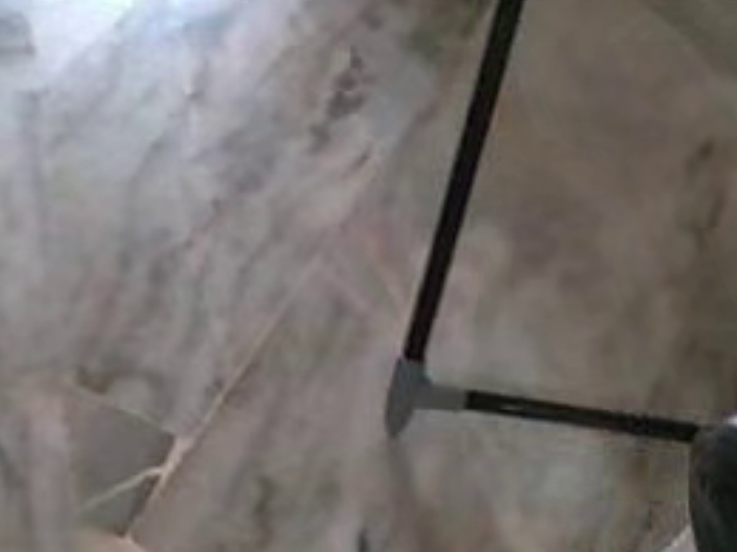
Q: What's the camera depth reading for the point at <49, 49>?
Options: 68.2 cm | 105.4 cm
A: 105.4 cm
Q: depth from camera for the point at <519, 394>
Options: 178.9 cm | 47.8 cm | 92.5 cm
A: 92.5 cm
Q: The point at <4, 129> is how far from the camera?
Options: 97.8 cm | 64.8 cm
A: 97.8 cm
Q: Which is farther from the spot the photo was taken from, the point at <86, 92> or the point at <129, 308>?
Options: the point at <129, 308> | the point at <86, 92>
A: the point at <86, 92>
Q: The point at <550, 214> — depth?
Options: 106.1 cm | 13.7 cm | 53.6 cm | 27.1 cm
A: 106.1 cm
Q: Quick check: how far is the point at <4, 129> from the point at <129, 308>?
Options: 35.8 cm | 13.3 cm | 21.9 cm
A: 21.9 cm
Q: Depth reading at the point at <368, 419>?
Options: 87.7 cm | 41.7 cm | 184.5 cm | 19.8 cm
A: 87.7 cm
